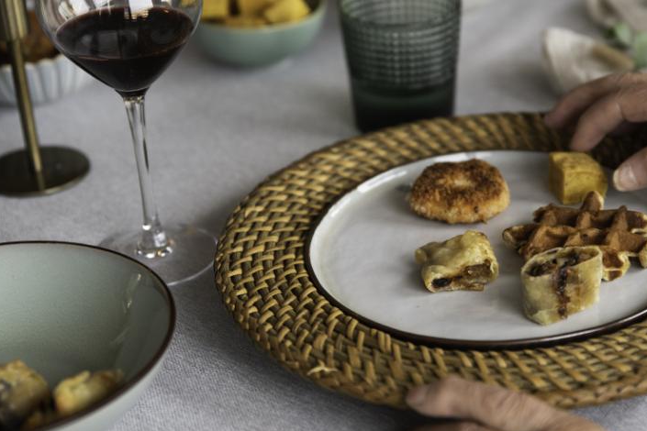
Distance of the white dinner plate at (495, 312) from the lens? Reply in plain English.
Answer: I'd say 0.763 meters.
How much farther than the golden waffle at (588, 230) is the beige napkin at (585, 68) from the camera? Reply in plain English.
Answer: Just about 0.252 meters.
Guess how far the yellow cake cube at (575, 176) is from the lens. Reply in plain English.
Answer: Around 0.863 meters.
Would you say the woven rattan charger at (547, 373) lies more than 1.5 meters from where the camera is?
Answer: No.
